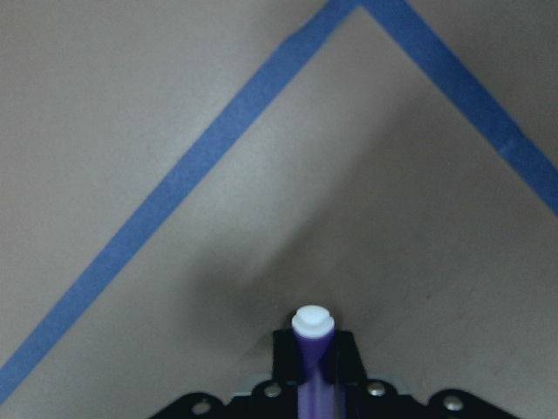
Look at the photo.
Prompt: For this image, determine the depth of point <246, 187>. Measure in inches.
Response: 5.5 in, roughly.

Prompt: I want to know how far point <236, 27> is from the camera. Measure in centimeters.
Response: Roughly 12.5 cm.

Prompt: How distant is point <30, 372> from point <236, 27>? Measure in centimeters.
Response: They're about 15.7 cm apart.

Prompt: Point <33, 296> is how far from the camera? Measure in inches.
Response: I'd estimate 6.1 in.

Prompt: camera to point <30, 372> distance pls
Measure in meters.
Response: Estimated at 0.165 m.

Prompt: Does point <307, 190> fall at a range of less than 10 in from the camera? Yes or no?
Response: Yes.

